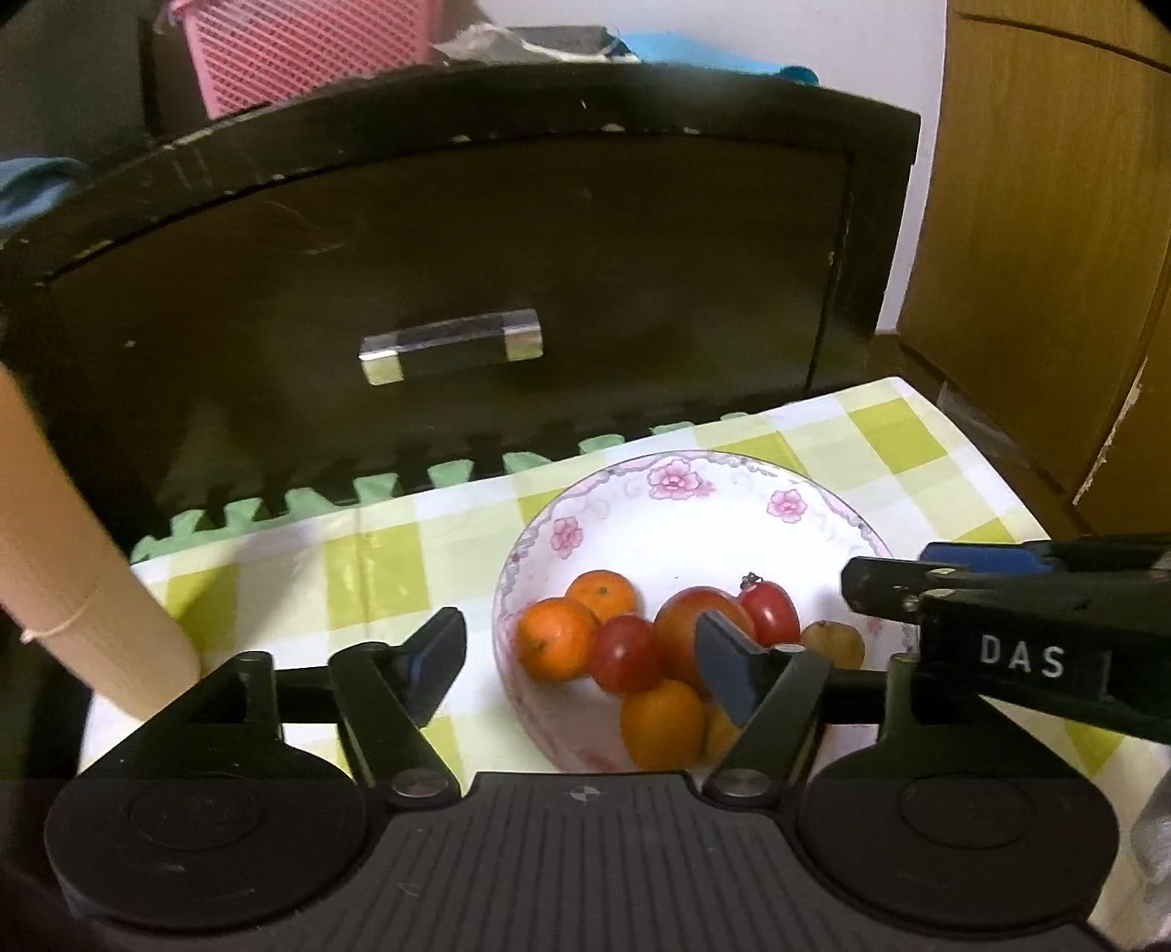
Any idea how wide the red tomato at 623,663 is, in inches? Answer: 1.0 in.
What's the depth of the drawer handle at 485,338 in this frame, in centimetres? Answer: 26.0 cm.
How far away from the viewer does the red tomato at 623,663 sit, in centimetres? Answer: 19.0 cm.
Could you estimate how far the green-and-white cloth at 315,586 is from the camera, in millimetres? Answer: 265 mm.
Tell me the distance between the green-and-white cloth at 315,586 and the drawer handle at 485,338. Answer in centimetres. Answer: 15.8 cm.
